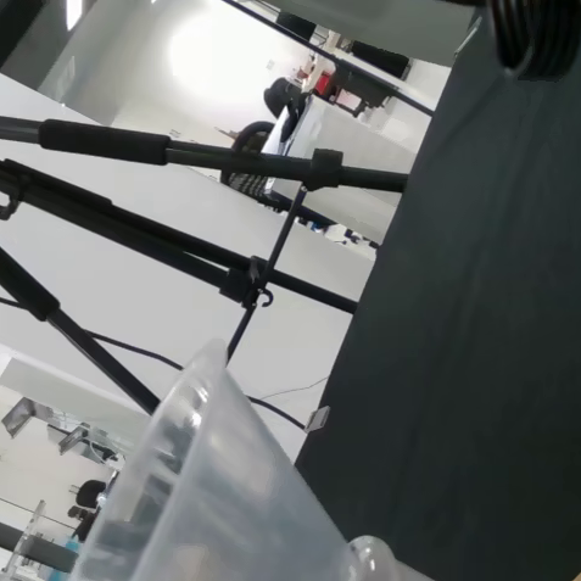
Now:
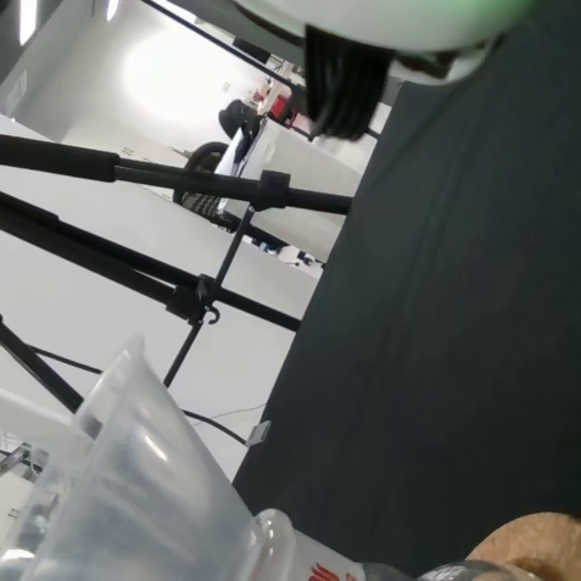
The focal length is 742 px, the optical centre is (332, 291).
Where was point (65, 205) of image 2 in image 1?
[116, 189]
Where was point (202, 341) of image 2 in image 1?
[256, 324]
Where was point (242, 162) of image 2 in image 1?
[289, 141]
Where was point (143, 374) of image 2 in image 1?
[226, 386]
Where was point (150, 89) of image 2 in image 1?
[195, 70]
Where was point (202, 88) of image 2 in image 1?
[247, 67]
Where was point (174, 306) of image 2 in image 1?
[227, 289]
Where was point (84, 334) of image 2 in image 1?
[138, 316]
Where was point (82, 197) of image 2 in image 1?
[132, 181]
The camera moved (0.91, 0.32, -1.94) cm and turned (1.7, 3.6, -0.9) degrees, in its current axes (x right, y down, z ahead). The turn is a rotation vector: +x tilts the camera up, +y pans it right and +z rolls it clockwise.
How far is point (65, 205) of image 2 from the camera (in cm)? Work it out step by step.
Match in image 1: (116, 189)
Lens distortion: small
With the camera's turn undone = (116, 189) rotated by (-1.7, -3.6, 0.9) degrees = (67, 206)
Disparity in x = 67 − 65 = 2 px, too small to triangulate
Depth by eye ≈ 219.1 cm
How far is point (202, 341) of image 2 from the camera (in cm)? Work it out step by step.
Match in image 1: (256, 324)
Lens distortion: small
With the camera's turn undone = (256, 324) rotated by (-1.7, -3.6, 0.9) degrees = (208, 345)
Disparity in x = 208 − 202 = 6 px, too small to triangulate
Depth by eye ≈ 221.3 cm
